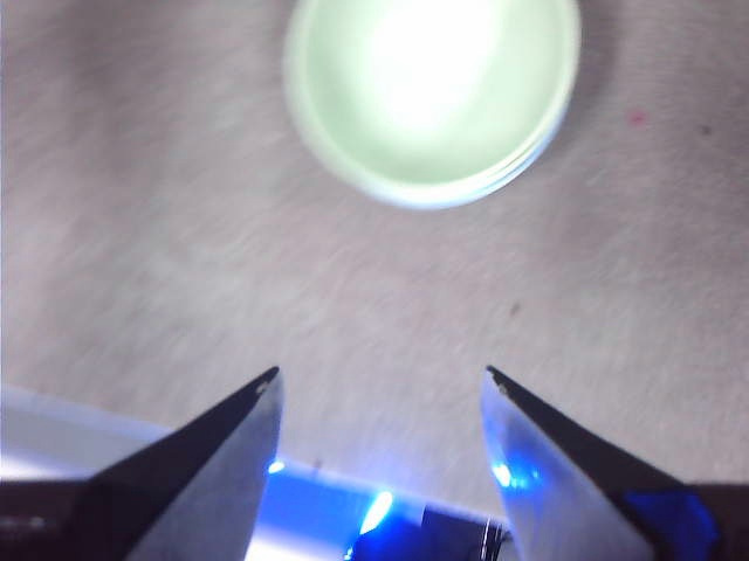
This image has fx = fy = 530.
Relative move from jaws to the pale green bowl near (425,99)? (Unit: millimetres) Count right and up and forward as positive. (27, 57, 235)
